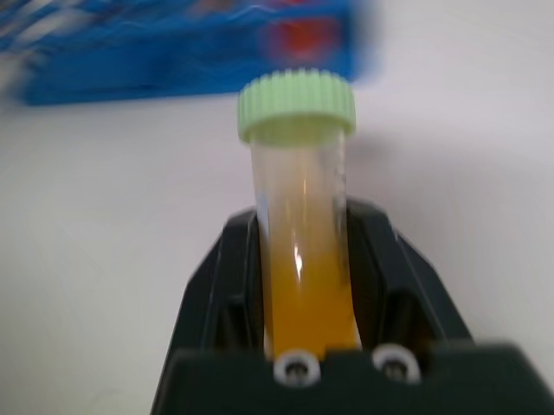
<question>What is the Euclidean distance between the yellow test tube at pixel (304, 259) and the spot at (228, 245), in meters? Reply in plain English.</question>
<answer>A straight line from the yellow test tube at pixel (304, 259) to the spot at (228, 245) would be 0.018 meters long.</answer>
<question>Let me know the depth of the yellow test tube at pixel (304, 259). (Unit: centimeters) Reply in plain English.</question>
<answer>The yellow test tube at pixel (304, 259) is at a depth of 8.1 centimeters.</answer>
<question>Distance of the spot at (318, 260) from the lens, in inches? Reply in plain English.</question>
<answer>From the lens, the spot at (318, 260) is about 3.2 inches away.</answer>
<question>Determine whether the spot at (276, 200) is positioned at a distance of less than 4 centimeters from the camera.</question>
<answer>no</answer>
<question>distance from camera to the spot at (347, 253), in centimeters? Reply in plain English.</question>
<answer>The estimated depth of the spot at (347, 253) from the camera is 8.5 centimeters.</answer>
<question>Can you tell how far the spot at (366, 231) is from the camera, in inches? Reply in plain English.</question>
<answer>The spot at (366, 231) lies at roughly 3.0 inches from the camera.</answer>
